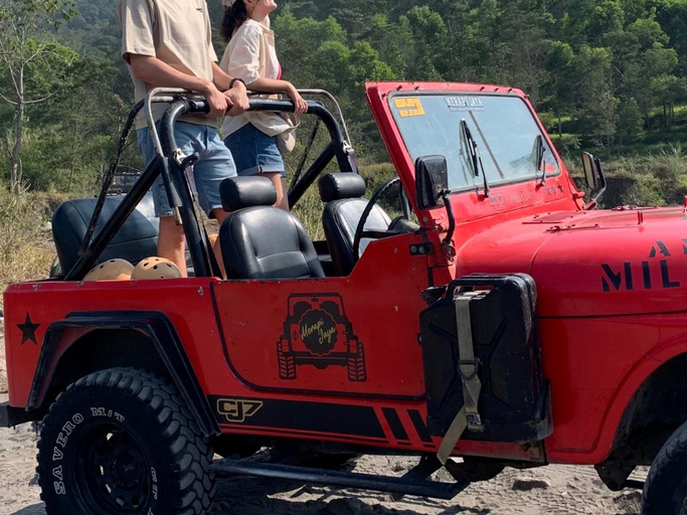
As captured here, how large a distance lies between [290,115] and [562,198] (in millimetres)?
1581

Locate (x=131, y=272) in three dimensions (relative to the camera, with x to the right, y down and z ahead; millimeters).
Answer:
(-948, 65, 4091)

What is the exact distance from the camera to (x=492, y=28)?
53086mm

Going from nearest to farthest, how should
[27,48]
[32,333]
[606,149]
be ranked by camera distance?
1. [32,333]
2. [27,48]
3. [606,149]

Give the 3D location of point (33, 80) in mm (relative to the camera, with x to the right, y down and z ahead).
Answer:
(-14521, -8274, 42898)

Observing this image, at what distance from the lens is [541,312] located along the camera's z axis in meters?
2.91

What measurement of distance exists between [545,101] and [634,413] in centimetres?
4533

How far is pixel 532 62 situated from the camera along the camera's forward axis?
158 feet

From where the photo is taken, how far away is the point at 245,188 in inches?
148

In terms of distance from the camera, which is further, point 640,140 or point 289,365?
point 640,140

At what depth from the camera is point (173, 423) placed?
3.58m

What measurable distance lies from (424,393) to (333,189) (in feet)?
4.85

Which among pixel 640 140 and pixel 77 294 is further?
pixel 640 140

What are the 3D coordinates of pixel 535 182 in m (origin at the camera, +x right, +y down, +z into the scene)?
(0.82, -0.32, 3.91)

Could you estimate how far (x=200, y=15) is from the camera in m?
4.51

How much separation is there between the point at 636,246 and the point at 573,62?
46959 millimetres

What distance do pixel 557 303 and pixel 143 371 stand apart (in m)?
1.79

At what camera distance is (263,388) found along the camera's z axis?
3.49 m

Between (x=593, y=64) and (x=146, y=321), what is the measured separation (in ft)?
152

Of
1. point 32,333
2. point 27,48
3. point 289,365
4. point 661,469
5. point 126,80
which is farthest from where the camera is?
point 126,80

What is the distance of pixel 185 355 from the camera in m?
3.64

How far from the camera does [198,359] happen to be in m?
3.62

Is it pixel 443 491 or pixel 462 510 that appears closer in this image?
pixel 443 491
